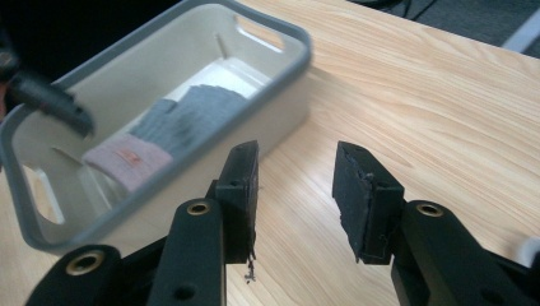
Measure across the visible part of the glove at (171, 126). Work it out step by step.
Actual span: about 15.1 cm
Opposite edges: (106, 174), (224, 89)
Span in the image = sqrt((224 - 106)^2 + (174 - 89)^2) = 145 px
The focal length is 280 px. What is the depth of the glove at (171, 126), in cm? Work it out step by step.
Distance = focal length * actual span / span in the image = 280 * 15.1 / 145 = 29.2 cm
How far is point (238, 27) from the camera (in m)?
0.329
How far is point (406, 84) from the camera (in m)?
0.305
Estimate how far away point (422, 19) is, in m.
1.267
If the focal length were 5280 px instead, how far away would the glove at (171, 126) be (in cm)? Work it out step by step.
Distance = focal length * actual span / span in the image = 5280 * 15.1 / 145 = 549.8 cm
